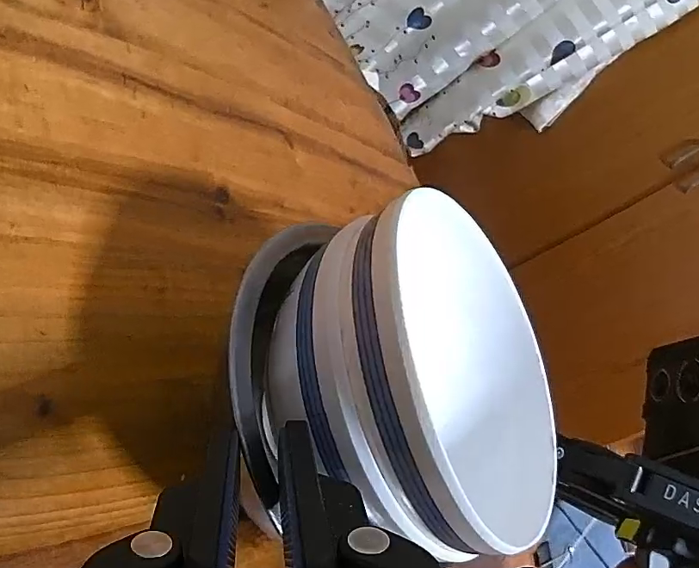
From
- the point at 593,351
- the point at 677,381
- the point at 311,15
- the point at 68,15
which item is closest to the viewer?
the point at 68,15

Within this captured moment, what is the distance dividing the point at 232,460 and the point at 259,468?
24mm

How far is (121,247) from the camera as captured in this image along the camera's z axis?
18.4 cm

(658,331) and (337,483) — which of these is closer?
(337,483)

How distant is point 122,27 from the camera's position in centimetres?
24.1

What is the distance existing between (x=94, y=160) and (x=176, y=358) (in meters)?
0.087

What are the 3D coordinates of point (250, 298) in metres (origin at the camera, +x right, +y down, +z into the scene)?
(-0.028, 0.004, 0.147)

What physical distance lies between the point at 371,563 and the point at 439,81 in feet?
3.352

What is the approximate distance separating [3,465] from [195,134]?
0.186 m

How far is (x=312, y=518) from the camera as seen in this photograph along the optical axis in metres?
0.086

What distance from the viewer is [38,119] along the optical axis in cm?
17.5

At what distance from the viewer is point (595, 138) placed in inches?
37.55

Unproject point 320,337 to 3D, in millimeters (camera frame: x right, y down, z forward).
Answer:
(-7, 13, 125)

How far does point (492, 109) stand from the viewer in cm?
99.5

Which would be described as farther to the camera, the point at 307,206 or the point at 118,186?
the point at 307,206

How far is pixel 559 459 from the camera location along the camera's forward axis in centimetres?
20.3

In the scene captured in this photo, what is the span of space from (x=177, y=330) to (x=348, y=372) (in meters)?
0.096

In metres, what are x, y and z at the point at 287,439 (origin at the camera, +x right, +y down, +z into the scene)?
(-0.013, 0.034, 0.110)

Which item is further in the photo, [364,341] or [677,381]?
[677,381]

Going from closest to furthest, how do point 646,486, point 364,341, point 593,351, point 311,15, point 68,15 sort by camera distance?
point 364,341 < point 646,486 < point 68,15 < point 311,15 < point 593,351

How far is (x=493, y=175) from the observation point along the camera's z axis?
1067 mm

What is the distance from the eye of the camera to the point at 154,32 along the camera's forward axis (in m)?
0.263

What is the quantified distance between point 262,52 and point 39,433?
1.028 feet
